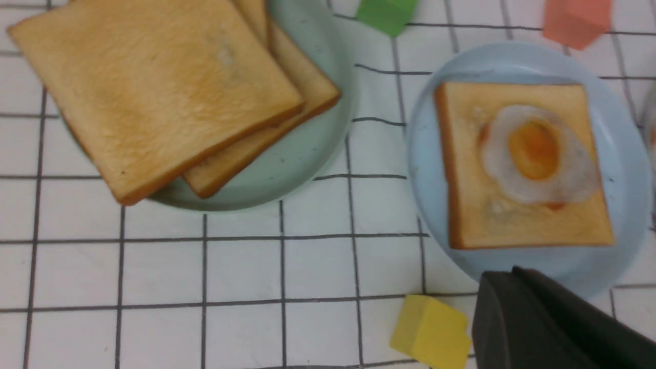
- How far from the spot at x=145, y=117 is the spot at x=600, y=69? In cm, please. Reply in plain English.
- The actual distance between the spot at x=600, y=69 and the spot at x=145, y=117 is close to 35.1cm.
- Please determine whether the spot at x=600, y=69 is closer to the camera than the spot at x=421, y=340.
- nope
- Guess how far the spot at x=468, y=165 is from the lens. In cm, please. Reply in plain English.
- From the lens, the spot at x=468, y=165 is about 31.5cm away.
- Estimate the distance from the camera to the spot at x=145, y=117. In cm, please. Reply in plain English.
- The distance between the lens and the spot at x=145, y=117 is 24.4cm.
